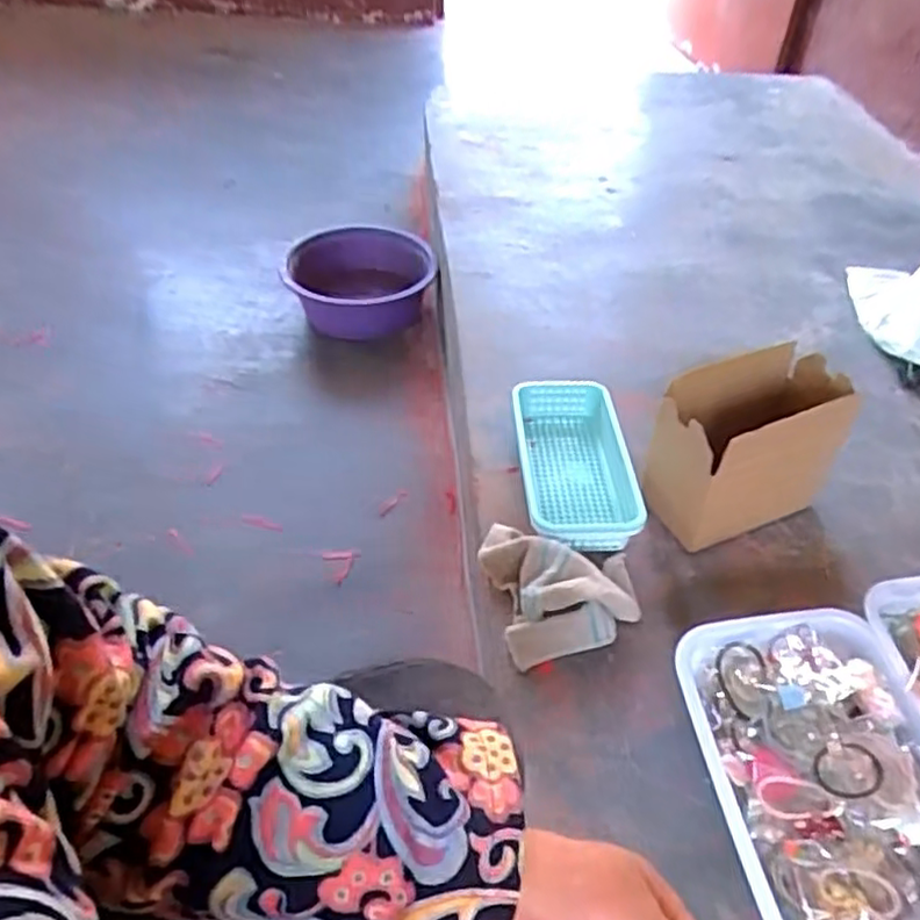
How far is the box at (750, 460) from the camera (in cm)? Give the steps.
Endpoints: (642, 485), (859, 400)
Physical size ≈ 26.5 cm
Size in pixels = √((859 - 642)² + (485 - 400)²) = 233 px
Focal length ≈ 750 px
Distance from the camera = focal length · physical size / size in pixels = 750 · 26.5 / 233 = 85.3 cm
